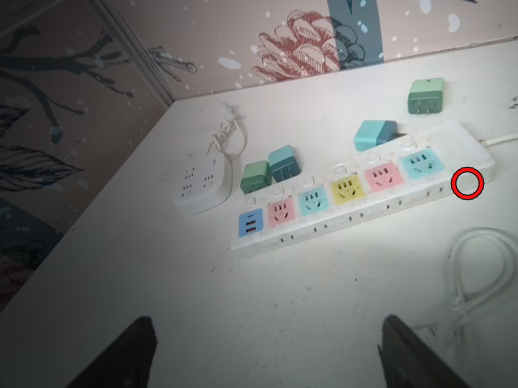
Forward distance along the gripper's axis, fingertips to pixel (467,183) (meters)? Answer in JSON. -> {"answer_m": 0.182}
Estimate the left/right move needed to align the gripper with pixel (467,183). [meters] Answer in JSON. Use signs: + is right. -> {"right_m": 0.212}
